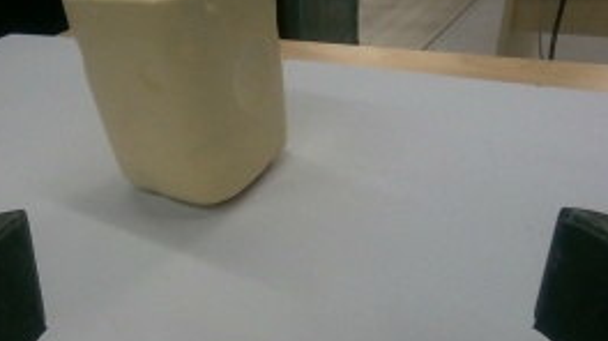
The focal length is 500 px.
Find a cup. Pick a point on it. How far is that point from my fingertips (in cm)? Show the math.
Where the fingertips would meet: at (291, 278), depth ≈ 11.2 cm
Cup: at (173, 21), depth ≈ 21.0 cm
Ahead = object depth - fingertip depth = 21.0 - 11.2 = 9.8 cm
Right of the fingertips ≈ -4.2 cm
Down from the fingertips ≈ -10.1 cm
Distance = √(ahead² + right² + down²) = √(9.8² + (-4.2)² + (-10.1)²) = 14.7 cm
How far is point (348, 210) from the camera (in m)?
0.256
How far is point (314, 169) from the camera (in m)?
0.292
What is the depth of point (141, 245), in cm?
25.8
